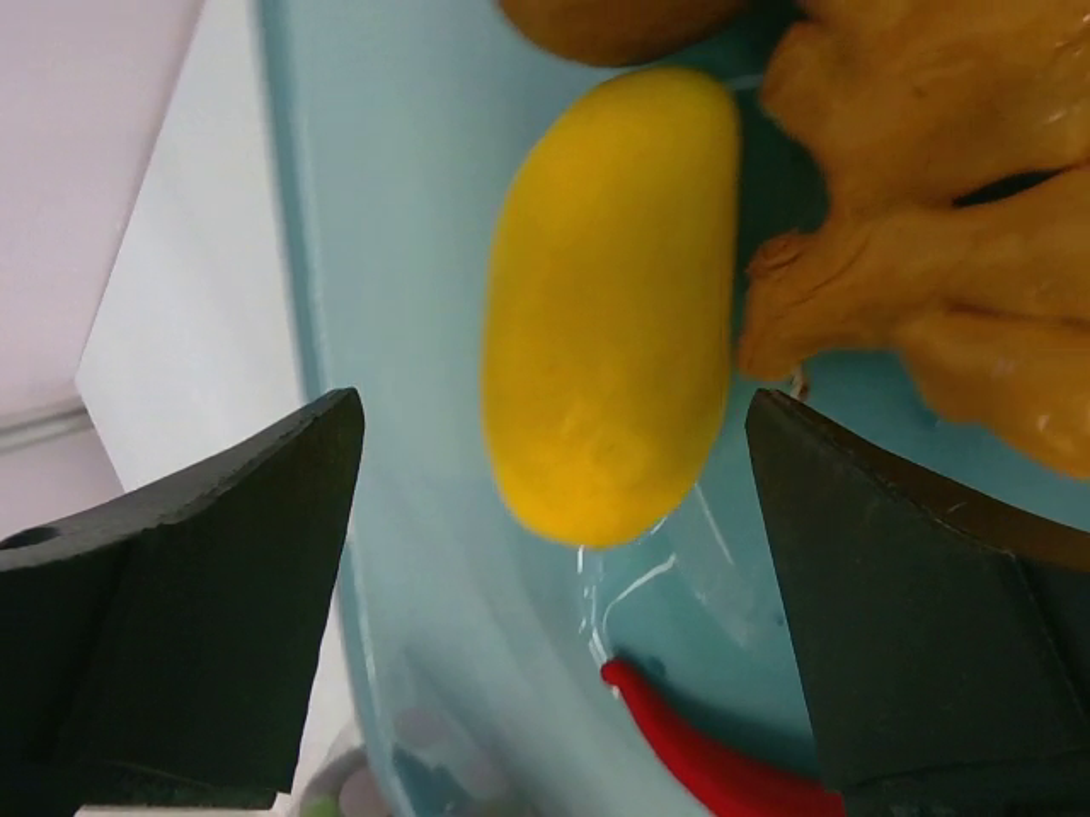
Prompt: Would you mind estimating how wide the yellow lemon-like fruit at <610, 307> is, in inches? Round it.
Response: 2 inches

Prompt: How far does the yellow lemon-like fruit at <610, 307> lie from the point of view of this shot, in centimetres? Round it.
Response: 13 centimetres

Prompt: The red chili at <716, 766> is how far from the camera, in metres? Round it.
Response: 0.21 metres

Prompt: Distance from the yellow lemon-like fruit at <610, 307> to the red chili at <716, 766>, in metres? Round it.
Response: 0.17 metres

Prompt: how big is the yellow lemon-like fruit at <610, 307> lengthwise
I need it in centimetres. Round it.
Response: 10 centimetres

